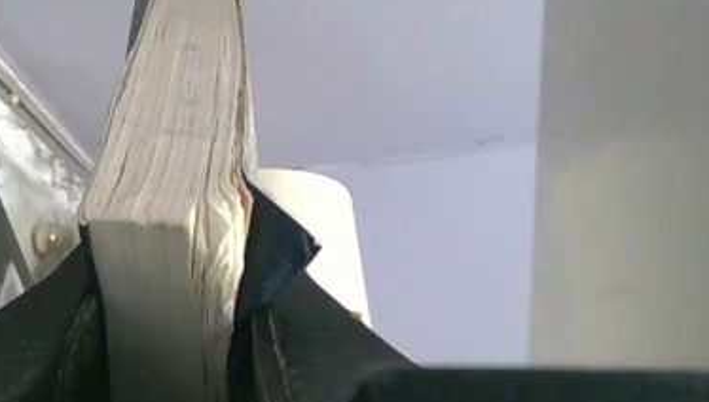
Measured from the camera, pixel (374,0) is 62.4cm away.
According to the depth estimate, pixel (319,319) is 9.4cm from the camera.
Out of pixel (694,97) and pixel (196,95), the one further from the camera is pixel (694,97).
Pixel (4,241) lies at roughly 32.6cm from the camera.
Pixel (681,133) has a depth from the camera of 24.8cm.
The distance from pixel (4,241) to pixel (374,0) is 37.8cm.
